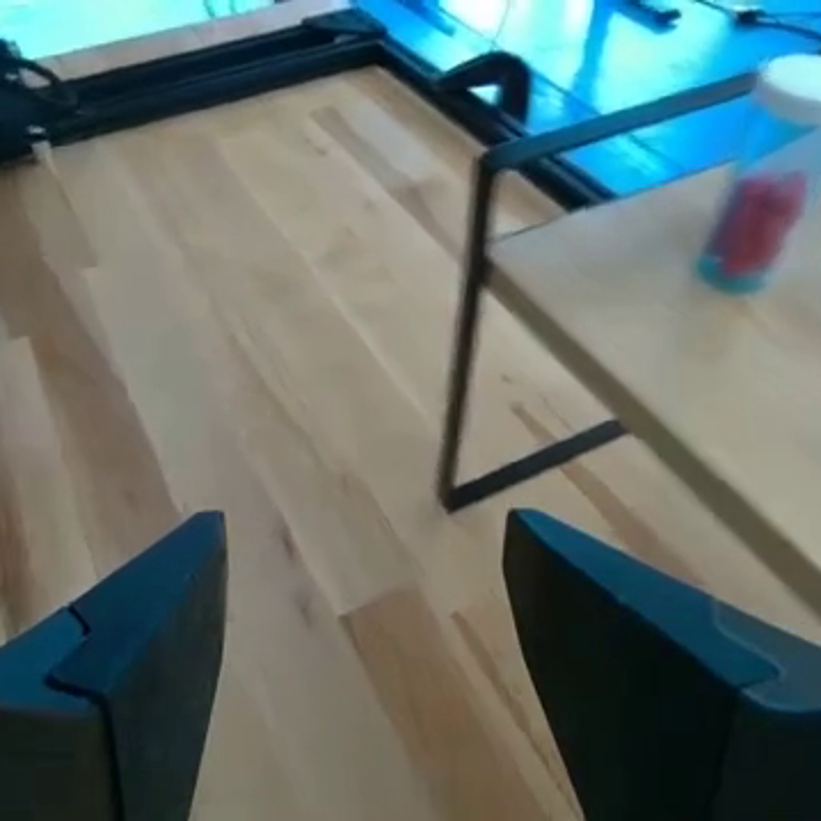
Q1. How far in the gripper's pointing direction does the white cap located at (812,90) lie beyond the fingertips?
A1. 10.7 centimeters

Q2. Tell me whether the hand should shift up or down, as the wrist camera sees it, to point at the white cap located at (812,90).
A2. Up

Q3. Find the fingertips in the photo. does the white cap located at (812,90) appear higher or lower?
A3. Higher

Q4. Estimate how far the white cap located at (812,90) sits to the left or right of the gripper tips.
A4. 11.7 centimeters to the right

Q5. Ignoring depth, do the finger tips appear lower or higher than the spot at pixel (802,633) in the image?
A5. Higher

